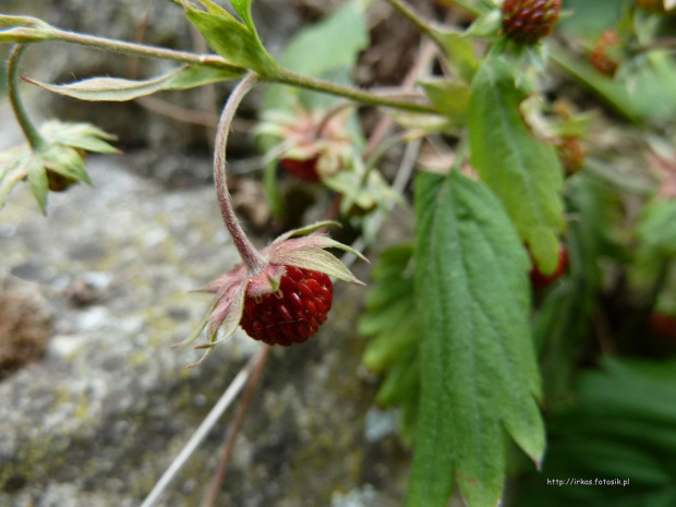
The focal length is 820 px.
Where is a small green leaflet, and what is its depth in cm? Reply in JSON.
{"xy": [140, 87], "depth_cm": 9.5}
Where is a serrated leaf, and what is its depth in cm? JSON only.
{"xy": [516, 160], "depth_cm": 11.2}
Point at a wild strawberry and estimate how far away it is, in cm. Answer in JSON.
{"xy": [268, 273], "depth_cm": 9.1}
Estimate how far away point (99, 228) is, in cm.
15.1
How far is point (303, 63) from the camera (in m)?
0.16
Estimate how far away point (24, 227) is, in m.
0.15
